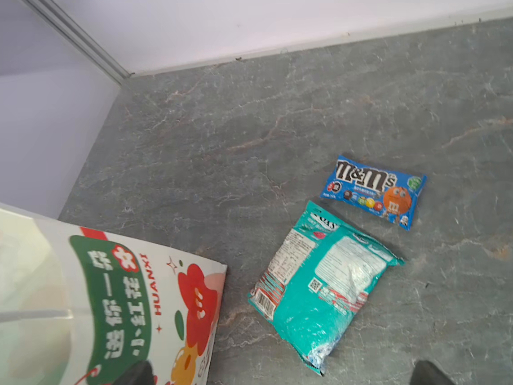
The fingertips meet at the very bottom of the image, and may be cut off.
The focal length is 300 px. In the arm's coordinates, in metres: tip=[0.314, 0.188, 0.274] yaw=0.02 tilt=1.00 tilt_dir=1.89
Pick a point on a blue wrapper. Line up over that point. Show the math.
Blue wrapper: at (382, 191)
Spot straight below the gripper: (385, 369)
Gap right in the image: about 0.027 m
Gap up in the image: about 0.176 m
Image right, in the arm's axes = (cos(yaw), sin(yaw)) = (cos(0.02), sin(0.02)) = (1.000, 0.020)
Image up, in the arm's axes = (-sin(yaw), cos(yaw)) = (-0.020, 1.000)
Move = gap right * image right + gap up * image up = 0.027 * (1.000, 0.020) + 0.176 * (-0.020, 1.000) = (0.023, 0.177) m
Goal = tip + move = (0.314, 0.188) + (0.023, 0.177) = (0.337, 0.365) m
Length of the move = sqrt(0.023^2 + 0.177^2) = 0.178 m
Lined up already (within 0.02 m)? 0.178 >= 0.02, so no
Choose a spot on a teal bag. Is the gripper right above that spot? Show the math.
Teal bag: at (313, 287)
Spot straight below the gripper: (385, 369)
Gap right in the image: about -0.060 m
Gap up in the image: about 0.075 m
Image right, in the arm's axes = (cos(yaw), sin(yaw)) = (cos(0.02), sin(0.02)) = (1.000, 0.020)
Image up, in the arm's axes = (-sin(yaw), cos(yaw)) = (-0.020, 1.000)
Move = gap right * image right + gap up * image up = -0.060 * (1.000, 0.020) + 0.075 * (-0.020, 1.000) = (-0.061, 0.074) m
Goal = tip + move = (0.314, 0.188) + (-0.061, 0.074) = (0.253, 0.262) m
Length of the move = sqrt((-0.061)^2 + 0.074^2) = 0.096 m
Lined up (within 0.02 m)? 0.096 >= 0.02, so no
